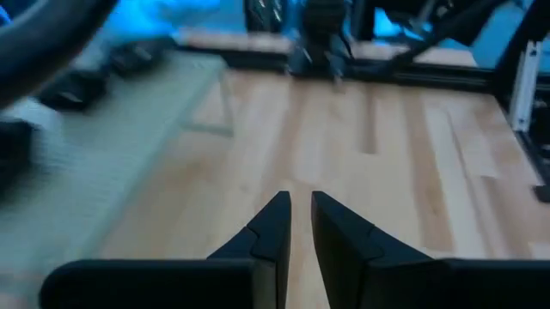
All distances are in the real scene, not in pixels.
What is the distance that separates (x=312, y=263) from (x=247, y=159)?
0.636 feet

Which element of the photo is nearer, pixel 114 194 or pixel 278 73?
pixel 114 194

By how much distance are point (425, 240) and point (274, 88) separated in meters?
0.395

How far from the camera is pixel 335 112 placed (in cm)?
52.4

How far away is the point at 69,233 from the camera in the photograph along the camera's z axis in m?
0.211

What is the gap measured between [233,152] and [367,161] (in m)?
0.216

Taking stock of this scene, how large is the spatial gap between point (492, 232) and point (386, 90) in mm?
326

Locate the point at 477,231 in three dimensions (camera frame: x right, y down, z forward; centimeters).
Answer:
(25.6, 9.4, 35.1)

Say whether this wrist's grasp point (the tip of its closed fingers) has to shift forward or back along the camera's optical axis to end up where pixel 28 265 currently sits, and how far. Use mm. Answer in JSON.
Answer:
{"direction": "forward", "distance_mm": 84}

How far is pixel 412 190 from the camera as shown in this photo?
1.303 feet

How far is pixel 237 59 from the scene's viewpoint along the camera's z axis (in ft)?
2.124

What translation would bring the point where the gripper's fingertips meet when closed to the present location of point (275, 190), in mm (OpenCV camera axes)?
(-12, 29, 294)

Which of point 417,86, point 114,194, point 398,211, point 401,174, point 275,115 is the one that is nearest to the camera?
point 114,194

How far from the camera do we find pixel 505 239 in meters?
0.342

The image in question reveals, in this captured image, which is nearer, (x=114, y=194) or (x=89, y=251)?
(x=89, y=251)

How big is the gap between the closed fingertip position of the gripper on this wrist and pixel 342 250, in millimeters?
39

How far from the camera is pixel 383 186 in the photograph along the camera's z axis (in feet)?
1.323

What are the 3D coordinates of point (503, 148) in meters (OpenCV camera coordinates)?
(0.371, -0.015, 0.451)

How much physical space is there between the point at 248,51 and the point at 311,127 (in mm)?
298

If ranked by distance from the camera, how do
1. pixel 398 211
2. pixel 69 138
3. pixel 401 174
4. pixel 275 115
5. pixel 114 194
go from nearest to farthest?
1. pixel 114 194
2. pixel 69 138
3. pixel 398 211
4. pixel 401 174
5. pixel 275 115

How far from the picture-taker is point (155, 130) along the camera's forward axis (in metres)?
0.294

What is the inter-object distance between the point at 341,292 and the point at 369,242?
0.059ft

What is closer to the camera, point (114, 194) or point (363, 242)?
point (363, 242)

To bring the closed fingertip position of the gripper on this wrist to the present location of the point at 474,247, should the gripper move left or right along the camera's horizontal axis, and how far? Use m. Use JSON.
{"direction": "right", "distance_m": 0.232}

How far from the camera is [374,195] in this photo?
15.47 inches

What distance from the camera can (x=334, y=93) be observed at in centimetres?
56.7

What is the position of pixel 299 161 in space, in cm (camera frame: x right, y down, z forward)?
(3.6, 0.7, 44.1)
